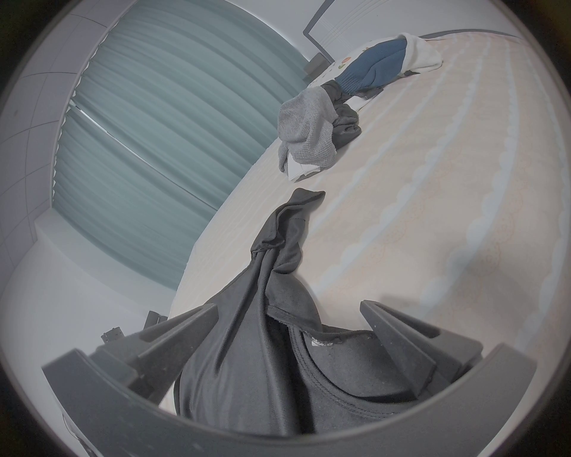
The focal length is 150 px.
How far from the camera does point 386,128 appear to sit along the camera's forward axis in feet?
0.635

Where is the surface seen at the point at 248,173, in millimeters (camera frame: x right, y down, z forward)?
(-262, -402, 1056)

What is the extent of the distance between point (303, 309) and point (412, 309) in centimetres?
9.0

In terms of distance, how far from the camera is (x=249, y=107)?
109.9cm

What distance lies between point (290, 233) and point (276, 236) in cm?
2.0

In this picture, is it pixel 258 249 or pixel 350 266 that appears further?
pixel 258 249

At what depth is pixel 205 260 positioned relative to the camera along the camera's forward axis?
24.00 inches

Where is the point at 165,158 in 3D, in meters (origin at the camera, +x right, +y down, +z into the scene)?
(-1.123, -0.660, 1.139)

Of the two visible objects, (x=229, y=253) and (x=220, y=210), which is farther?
(x=220, y=210)

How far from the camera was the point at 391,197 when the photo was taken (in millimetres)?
138

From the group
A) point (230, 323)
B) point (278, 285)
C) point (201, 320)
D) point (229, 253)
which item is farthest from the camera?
point (229, 253)

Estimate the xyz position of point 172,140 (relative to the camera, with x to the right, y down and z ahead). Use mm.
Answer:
(-1022, -796, 1079)

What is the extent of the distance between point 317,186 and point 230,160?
1.312 m

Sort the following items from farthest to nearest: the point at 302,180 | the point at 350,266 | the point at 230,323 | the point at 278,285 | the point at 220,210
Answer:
1. the point at 220,210
2. the point at 302,180
3. the point at 230,323
4. the point at 278,285
5. the point at 350,266

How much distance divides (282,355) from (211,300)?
0.943 ft

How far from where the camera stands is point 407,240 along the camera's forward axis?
108 mm

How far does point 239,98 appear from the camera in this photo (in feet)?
3.404

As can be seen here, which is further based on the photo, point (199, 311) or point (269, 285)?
point (269, 285)

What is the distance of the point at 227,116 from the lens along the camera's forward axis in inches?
43.29

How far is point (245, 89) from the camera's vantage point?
1.006 metres

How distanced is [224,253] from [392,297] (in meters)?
0.443

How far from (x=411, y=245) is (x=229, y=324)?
0.260 meters

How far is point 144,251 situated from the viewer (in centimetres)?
158.6
